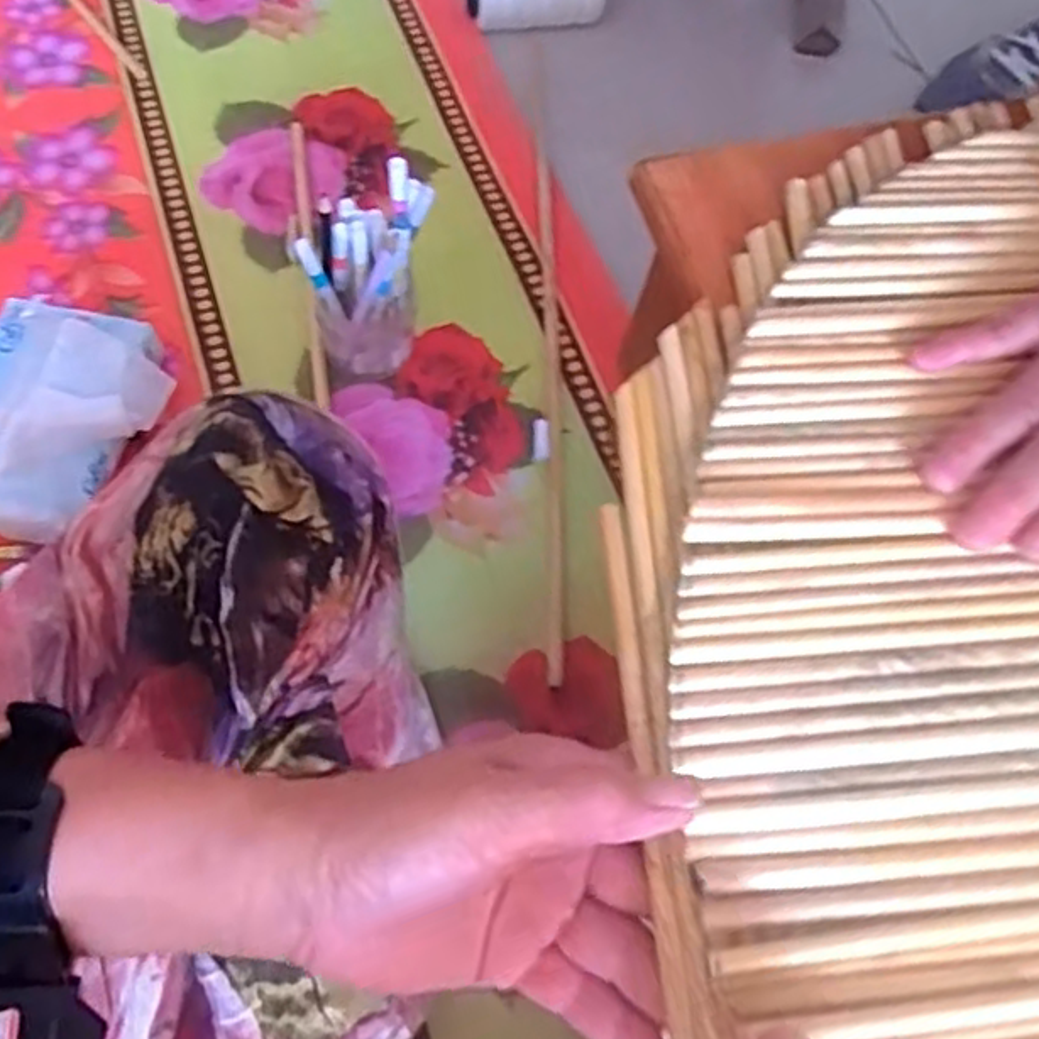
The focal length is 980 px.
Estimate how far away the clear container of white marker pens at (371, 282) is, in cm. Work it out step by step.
Opposite edges: (395, 156), (358, 381)
Real span ~ 13.7 cm
Apparent span = sqrt((395 - 358)**2 + (381 - 156)**2) = 228 px
Distance = focal length * real span / apparent span = 980 * 13.7 / 228 = 58.9 cm
